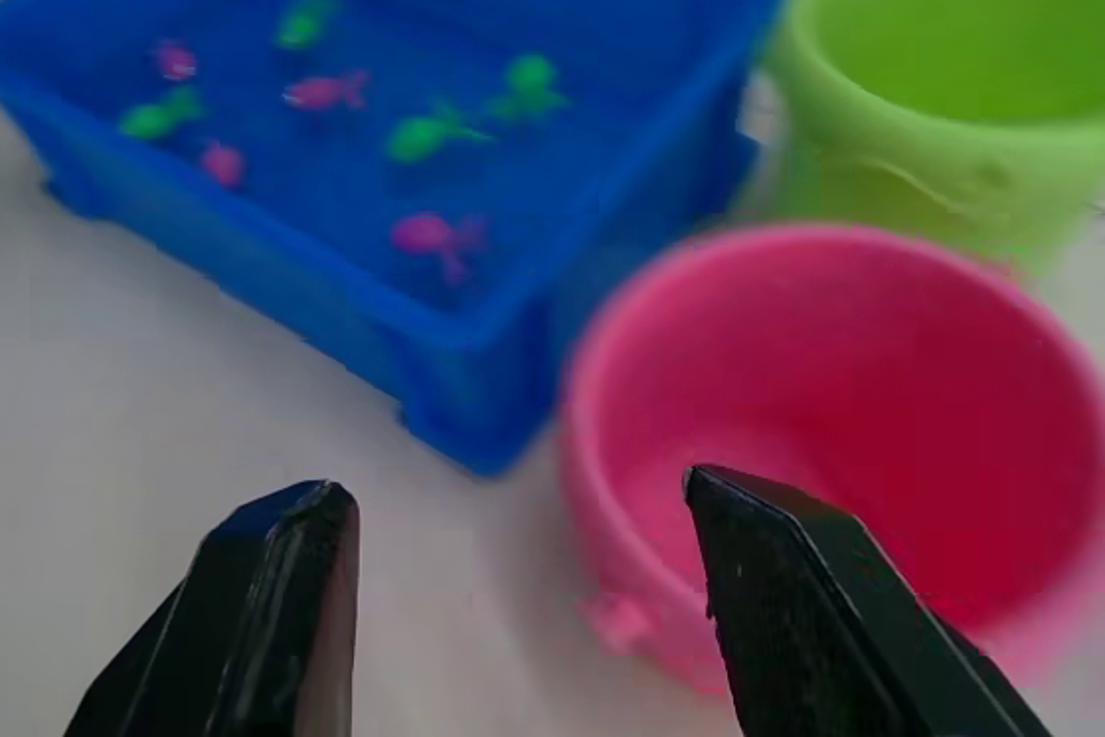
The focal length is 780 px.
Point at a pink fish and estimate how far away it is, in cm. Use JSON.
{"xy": [317, 93], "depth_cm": 35.1}
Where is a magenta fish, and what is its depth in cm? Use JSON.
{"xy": [176, 60], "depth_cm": 37.1}
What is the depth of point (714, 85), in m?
0.245
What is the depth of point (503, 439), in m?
0.269
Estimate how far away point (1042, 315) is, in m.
0.174
